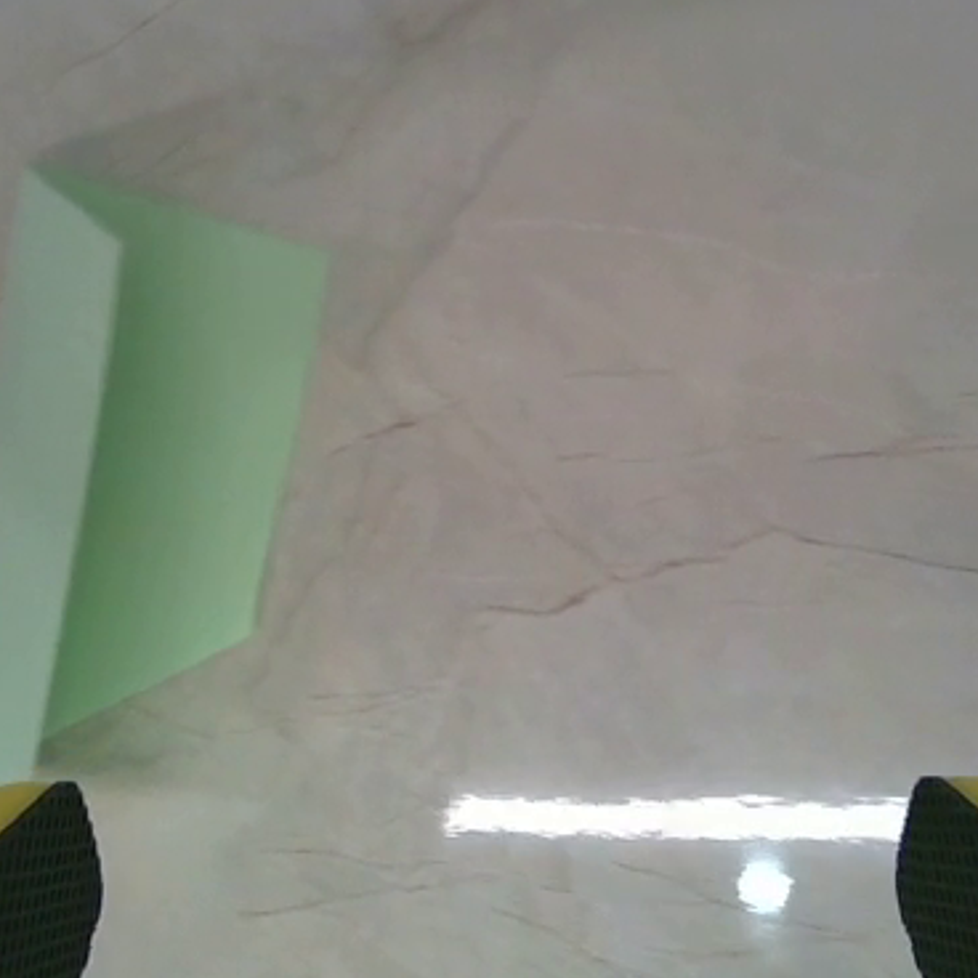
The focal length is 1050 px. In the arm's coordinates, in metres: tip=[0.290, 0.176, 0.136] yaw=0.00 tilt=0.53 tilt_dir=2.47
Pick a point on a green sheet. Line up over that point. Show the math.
Green sheet: at (176, 490)
Where the gripper would land: (760, 537)
Offset right in the picture ~ -0.146 m
Offset up in the picture ~ -0.001 m
Picture right, in the arm's axes = (cos(yaw), sin(yaw)) = (cos(0.00), sin(0.00)) = (1.000, 0.000)
Picture up, in the arm's axes = (-sin(yaw), cos(yaw)) = (0.000, 1.000)
Move = offset right * picture right + offset up * picture up = -0.146 * (1.000, 0.000) + (-0.001) * (0.000, 1.000) = (-0.146, -0.001) m
Goal = tip + move = (0.290, 0.176) + (-0.146, -0.001) = (0.144, 0.175) m
Distance to move = sqrt((-0.146)**2 + (-0.001)**2) = 0.146 m
Lined up to begin with (within 0.02 m)? 0.146 >= 0.02, so no
